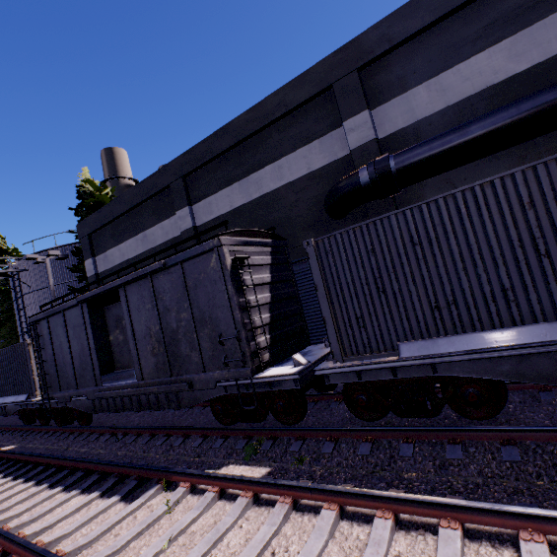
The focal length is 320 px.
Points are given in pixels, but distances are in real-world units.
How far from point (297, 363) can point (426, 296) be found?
3217 millimetres

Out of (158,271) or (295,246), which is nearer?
(158,271)

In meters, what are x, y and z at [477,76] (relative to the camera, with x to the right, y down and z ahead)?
(5.72, -5.80, 8.68)

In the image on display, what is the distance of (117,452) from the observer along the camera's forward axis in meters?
9.63

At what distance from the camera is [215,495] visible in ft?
18.1

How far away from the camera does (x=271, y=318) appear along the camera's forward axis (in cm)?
843

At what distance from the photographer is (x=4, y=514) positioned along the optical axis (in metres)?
7.31

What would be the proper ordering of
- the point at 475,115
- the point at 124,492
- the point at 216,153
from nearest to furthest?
the point at 124,492 < the point at 475,115 < the point at 216,153

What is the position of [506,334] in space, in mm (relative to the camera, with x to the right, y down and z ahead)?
(3589, 880, 4819)

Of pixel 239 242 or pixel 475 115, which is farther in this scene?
pixel 475 115

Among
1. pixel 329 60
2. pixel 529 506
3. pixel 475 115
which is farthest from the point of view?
pixel 329 60

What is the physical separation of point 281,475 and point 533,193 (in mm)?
6354

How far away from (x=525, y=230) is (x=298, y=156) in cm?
887

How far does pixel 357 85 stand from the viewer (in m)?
10.4

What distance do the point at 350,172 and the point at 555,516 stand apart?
997cm

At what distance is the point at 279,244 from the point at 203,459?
595 cm

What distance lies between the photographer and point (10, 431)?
1665 centimetres

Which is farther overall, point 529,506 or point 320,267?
point 320,267

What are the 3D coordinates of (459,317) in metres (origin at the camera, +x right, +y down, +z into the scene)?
(3.10, 0.67, 5.25)

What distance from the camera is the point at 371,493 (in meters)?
4.16

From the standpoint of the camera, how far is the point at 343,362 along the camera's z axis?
21.1ft

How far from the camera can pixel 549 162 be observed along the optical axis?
447cm

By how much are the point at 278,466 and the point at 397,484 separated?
2449 mm
